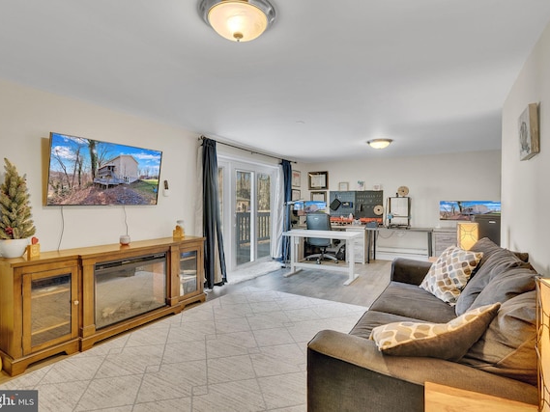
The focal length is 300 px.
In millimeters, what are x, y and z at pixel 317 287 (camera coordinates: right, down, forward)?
(637, 1210, 4399)

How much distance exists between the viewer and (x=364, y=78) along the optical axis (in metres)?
2.36

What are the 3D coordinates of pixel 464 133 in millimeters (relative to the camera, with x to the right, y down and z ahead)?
(2692, -1029, 4150)

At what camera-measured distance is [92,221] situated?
10.1 feet

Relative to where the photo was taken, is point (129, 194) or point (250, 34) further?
point (129, 194)

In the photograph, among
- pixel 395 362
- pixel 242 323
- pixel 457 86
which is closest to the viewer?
pixel 395 362

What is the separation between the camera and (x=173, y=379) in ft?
6.88

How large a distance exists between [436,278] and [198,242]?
2654mm

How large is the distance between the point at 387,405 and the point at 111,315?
8.76 ft

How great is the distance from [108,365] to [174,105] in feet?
7.83

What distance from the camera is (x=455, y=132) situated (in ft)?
13.4

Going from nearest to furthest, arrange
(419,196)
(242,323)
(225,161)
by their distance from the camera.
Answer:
(242,323)
(225,161)
(419,196)

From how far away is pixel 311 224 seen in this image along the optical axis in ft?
18.4

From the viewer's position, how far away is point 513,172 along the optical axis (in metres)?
2.49

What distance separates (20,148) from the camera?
255 cm

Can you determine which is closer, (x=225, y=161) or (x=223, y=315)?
(x=223, y=315)

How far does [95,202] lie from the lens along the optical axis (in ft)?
9.94

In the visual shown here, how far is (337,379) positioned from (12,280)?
93.7 inches

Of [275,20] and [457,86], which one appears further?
[457,86]

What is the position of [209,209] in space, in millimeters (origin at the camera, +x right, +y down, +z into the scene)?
(-933, 55, 4233)

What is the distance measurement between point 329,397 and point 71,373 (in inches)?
79.7

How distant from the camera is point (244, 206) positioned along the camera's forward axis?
5.60m

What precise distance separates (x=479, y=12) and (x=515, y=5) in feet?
0.50
